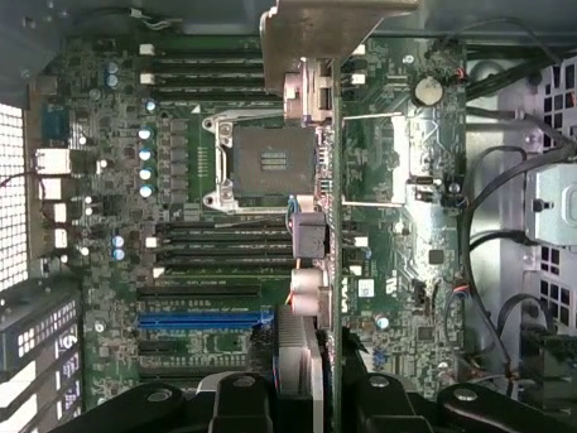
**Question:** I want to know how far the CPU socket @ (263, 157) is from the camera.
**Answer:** 35.9 centimeters

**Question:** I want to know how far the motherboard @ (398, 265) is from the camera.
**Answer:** 37.3 centimeters

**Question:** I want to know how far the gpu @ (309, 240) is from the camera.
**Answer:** 13.0 centimeters

